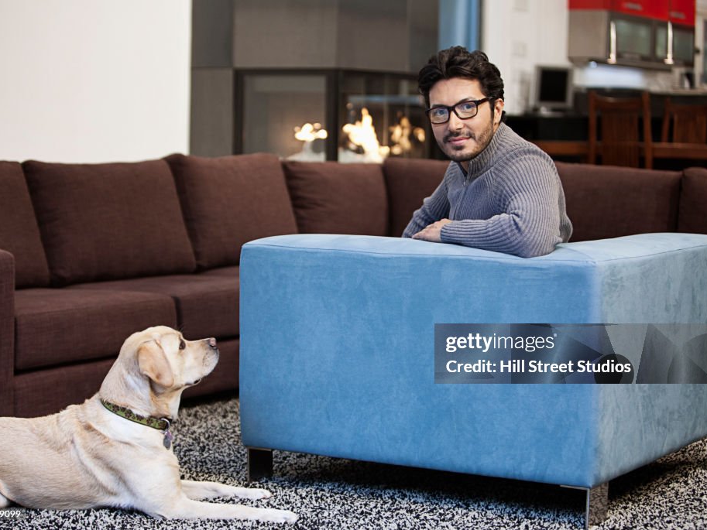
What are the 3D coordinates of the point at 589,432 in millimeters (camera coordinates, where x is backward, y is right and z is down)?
(-2242, 501, 357)

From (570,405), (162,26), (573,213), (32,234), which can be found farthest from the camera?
(162,26)

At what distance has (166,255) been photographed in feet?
13.5

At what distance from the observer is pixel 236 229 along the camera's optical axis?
14.4 ft

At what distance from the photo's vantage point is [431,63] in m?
2.62

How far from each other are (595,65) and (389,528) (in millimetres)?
9036

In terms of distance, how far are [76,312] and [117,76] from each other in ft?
7.03

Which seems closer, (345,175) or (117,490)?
(117,490)

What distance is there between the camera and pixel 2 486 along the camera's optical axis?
2.38 meters

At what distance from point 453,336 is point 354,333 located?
246 millimetres

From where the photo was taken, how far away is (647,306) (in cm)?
237

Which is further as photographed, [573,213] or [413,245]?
[573,213]

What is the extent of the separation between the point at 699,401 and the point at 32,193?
244cm

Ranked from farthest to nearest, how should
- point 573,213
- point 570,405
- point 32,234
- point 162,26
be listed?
1. point 162,26
2. point 573,213
3. point 32,234
4. point 570,405

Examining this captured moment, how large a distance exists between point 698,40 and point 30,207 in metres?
9.47

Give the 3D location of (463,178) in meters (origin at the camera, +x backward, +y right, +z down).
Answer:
(-2.74, 0.28, -0.22)

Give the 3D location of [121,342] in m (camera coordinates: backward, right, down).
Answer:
(-3.40, -0.75, 0.25)

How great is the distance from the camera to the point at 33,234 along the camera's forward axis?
3.73m

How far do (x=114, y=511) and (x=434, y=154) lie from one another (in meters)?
6.27

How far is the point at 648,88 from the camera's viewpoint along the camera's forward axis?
439 inches

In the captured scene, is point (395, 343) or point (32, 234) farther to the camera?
point (32, 234)

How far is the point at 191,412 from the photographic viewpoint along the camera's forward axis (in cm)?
351

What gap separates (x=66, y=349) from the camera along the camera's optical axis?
10.6ft
